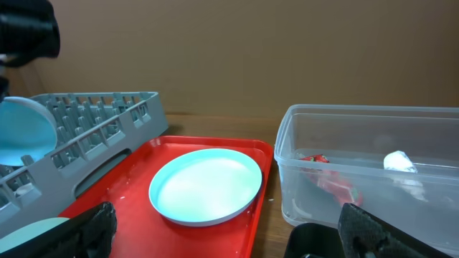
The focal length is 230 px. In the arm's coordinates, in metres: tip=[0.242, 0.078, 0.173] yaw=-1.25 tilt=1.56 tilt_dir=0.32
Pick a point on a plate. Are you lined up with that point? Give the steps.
Plate: pixel (204, 186)
Going straight down, the gripper lands: below the picture
Offset right in the picture ≈ -0.060 m
Offset up in the picture ≈ 0.242 m
Picture right, in the arm's axes = (cos(yaw), sin(yaw)) = (cos(-1.25), sin(-1.25)) = (0.315, -0.949)
Picture up, in the arm's axes = (-sin(yaw), cos(yaw)) = (0.949, 0.315)
Move = offset right · picture right + offset up · picture up = -0.060 · (0.315, -0.949) + 0.242 · (0.949, 0.315) = (0.211, 0.133) m
Goal = tip + move = (0.242, 0.078) + (0.211, 0.133) = (0.453, 0.211) m
Distance to move = √(0.211² + 0.133²) = 0.249 m
Lined up (within 0.02 m)? 0.249 ≥ 0.02, so no
